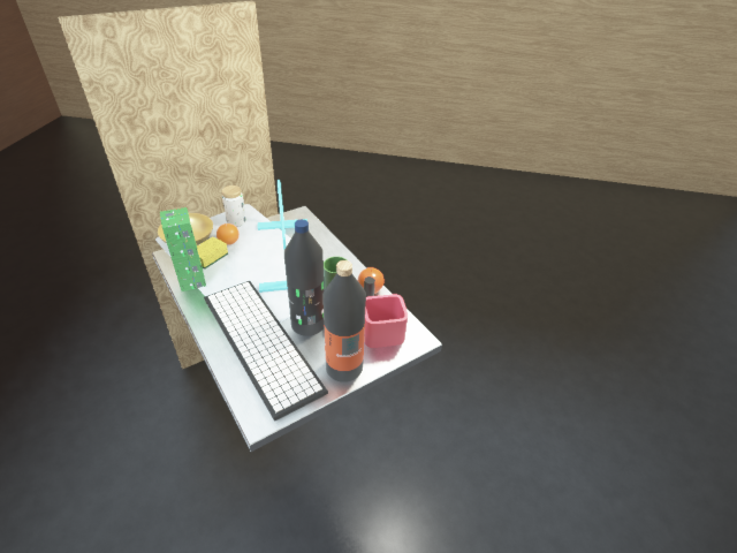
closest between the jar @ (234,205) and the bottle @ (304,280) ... bottle
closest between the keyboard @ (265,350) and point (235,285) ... keyboard @ (265,350)
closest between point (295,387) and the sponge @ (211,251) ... point (295,387)
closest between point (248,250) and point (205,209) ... point (248,250)
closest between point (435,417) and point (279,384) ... point (279,384)
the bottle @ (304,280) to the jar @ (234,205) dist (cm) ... 54
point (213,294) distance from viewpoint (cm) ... 127
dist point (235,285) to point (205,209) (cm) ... 56
